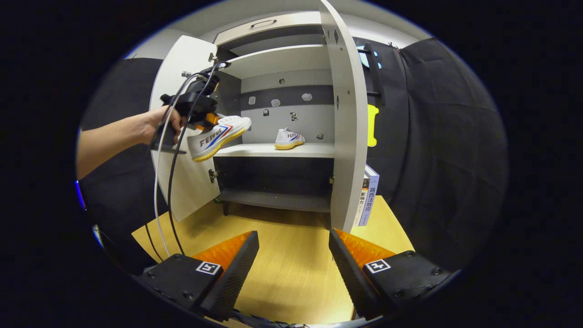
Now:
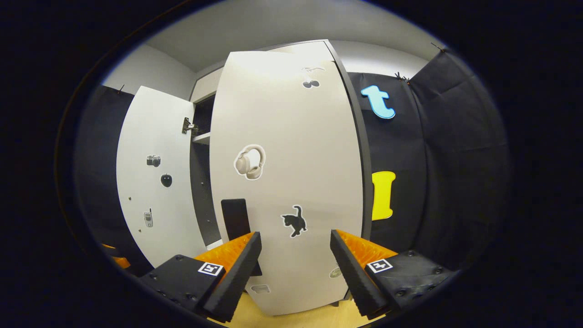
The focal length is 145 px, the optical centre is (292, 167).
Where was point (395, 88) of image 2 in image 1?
[386, 52]
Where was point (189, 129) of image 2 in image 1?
[213, 59]
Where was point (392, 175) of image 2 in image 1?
[376, 109]
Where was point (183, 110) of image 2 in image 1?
[210, 47]
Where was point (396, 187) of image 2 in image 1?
[380, 123]
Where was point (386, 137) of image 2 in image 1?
[372, 82]
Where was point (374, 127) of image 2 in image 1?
hidden
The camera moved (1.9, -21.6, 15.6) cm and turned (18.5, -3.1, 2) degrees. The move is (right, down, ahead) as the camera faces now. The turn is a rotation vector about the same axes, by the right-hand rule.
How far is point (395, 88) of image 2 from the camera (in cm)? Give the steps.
Same point in image 1: (386, 52)
Lens distortion: too large to triangulate
Depth by eye ≈ 68.7 cm
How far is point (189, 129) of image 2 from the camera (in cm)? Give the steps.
Same point in image 1: (213, 59)
Lens distortion: too large to triangulate
Depth by eye ≈ 38.3 cm
